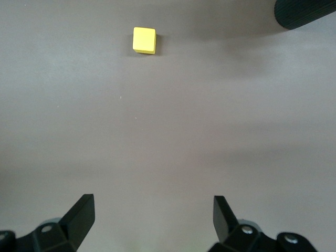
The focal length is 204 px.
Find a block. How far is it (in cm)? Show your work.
Position in the image: (144, 40)
Endpoints: (133, 40), (156, 41)
Size in pixels = sqrt((156 - 133)**2 + (41 - 40)**2) = 23 px
Real size ~ 5.4 cm
Distance from the camera = focal length * real size / size in pixels = 204 * 5.4 / 23 = 47.9 cm
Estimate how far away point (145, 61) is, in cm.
52.7
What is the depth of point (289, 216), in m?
0.624
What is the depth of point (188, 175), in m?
0.595
